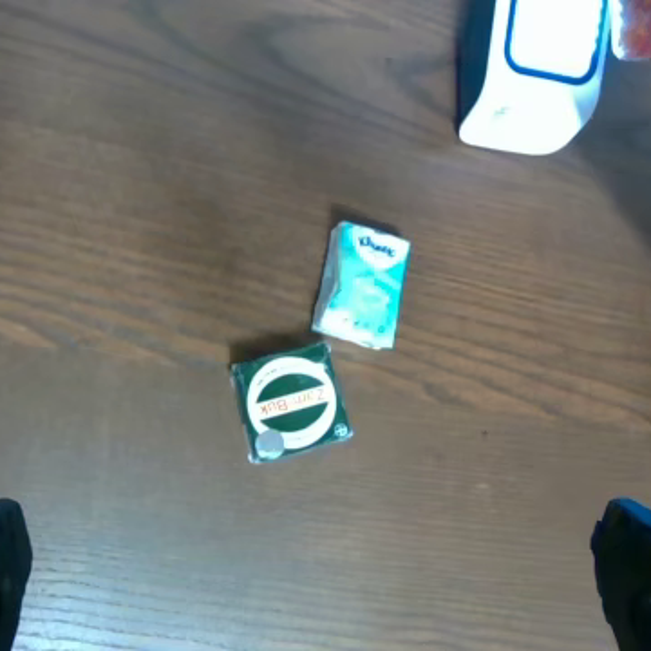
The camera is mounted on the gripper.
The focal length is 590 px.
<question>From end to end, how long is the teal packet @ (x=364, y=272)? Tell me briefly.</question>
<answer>Best guess, 3.0 in.</answer>
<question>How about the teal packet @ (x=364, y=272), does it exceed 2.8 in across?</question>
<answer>no</answer>
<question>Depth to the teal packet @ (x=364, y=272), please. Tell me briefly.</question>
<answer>Estimated at 15.0 in.</answer>
